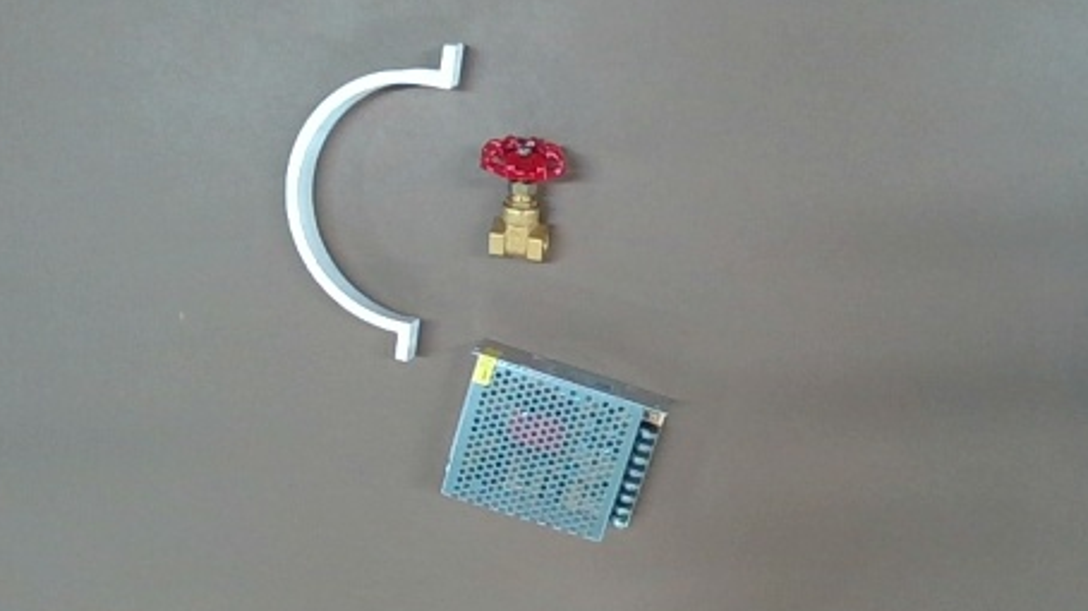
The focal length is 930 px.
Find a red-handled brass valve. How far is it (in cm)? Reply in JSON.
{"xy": [526, 164], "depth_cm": 54.6}
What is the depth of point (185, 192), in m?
0.596
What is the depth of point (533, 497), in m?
0.614
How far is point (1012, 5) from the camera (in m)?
0.556
